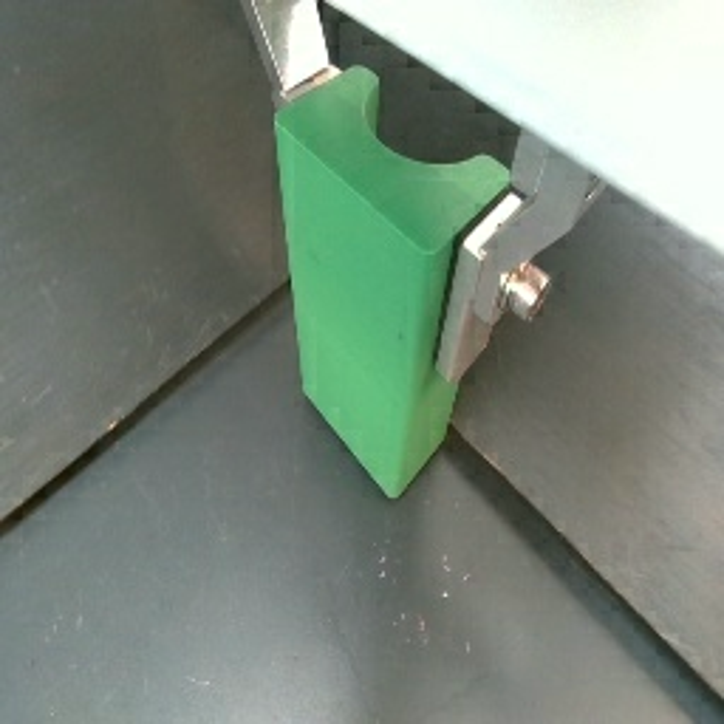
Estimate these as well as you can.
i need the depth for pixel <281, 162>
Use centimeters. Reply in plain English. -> Looking through the camera, pixel <281, 162> is about 14.1 centimeters away.
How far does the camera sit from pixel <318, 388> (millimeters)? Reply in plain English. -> Pixel <318, 388> lies at roughly 197 millimeters from the camera.
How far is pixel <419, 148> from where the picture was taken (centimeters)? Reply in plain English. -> The camera is separated from pixel <419, 148> by 20.1 centimeters.
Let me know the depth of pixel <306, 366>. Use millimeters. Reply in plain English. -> Pixel <306, 366> is at a depth of 197 millimeters.
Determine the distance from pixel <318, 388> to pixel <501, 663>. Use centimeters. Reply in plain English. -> Pixel <318, 388> and pixel <501, 663> are 10.7 centimeters apart.
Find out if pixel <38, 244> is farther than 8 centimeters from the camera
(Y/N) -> Y
